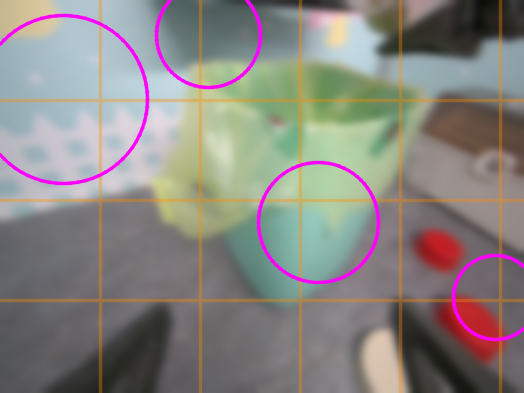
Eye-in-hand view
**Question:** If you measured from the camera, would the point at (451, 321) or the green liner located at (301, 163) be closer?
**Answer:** the green liner located at (301, 163)

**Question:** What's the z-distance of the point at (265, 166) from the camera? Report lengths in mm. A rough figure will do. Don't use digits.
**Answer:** one hundred fifty millimetres

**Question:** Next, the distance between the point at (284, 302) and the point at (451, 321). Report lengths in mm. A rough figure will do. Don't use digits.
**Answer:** two hundred twenty-two millimetres

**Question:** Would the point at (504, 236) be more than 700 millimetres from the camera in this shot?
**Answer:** no

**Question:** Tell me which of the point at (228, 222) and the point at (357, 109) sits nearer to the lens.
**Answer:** the point at (228, 222)

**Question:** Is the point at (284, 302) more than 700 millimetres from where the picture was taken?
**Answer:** no

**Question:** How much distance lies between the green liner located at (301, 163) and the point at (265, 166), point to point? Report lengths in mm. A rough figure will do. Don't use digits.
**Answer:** twenty-five millimetres

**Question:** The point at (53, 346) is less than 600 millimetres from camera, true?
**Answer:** yes

